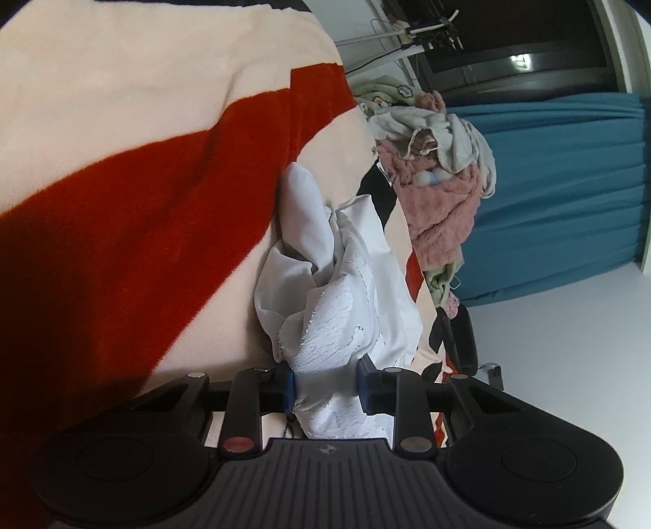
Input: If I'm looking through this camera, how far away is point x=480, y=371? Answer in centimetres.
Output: approx. 172.4 centimetres
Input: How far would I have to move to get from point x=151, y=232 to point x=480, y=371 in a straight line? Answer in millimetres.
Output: approx. 2017 millimetres
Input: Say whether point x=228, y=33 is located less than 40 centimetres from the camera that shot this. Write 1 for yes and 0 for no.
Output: 1
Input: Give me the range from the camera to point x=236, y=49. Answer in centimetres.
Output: approx. 17.6 centimetres
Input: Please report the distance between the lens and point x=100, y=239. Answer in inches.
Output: approx. 3.5 inches
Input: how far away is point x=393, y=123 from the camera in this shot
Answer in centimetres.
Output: approx. 104.0 centimetres
